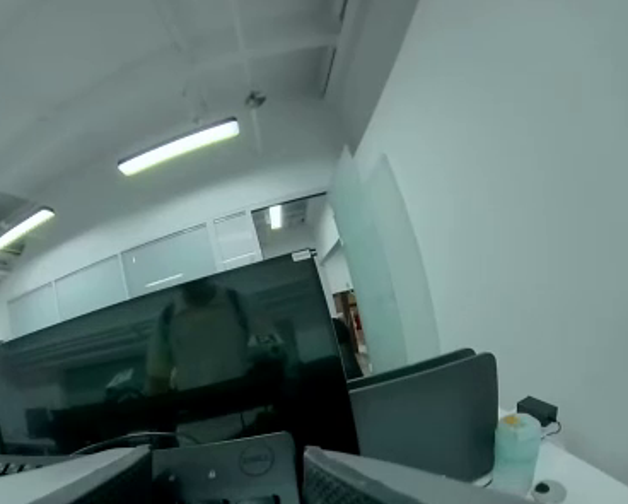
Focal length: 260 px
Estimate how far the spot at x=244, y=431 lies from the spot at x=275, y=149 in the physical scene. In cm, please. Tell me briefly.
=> Estimated: 324 centimeters.
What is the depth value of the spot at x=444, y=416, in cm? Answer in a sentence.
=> The camera is 36 centimeters from the spot at x=444, y=416.
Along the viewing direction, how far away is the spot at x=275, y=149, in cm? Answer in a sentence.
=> Its depth is about 313 centimeters.
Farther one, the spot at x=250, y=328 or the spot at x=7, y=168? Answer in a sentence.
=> The spot at x=7, y=168 is the more distant one.
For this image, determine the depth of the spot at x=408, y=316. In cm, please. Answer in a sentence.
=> The depth is 218 centimeters.
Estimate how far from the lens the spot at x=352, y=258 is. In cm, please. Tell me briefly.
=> Close to 284 centimeters.
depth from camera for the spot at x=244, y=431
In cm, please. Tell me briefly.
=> Roughly 24 centimeters from the viewpoint.
